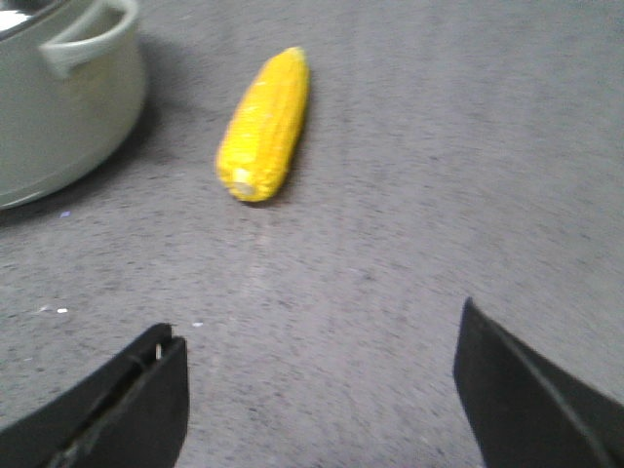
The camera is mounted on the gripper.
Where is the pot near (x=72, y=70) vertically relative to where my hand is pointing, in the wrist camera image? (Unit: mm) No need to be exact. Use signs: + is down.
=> -53
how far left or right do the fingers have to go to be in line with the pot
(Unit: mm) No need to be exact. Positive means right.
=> -154
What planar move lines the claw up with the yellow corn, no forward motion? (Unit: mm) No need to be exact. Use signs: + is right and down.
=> [-39, -9]
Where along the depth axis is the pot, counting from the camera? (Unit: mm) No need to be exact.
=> 306
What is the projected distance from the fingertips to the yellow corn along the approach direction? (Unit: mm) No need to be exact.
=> 260
